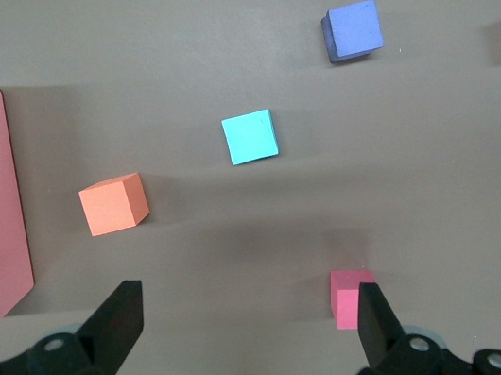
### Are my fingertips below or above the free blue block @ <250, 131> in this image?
Below

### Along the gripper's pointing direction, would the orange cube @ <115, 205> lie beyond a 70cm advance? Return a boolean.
False

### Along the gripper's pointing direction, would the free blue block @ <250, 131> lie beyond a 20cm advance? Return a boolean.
True

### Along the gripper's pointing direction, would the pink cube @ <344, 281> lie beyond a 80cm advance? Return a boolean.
False

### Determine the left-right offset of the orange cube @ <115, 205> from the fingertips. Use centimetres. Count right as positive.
-19.6

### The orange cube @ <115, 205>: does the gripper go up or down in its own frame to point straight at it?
down

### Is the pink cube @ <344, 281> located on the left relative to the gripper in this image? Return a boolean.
False

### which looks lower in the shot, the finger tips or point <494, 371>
Point <494, 371>

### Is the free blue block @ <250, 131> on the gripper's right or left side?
left

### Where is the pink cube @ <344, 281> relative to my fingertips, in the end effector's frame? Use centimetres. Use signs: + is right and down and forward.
11.0, 15.5, 35.1

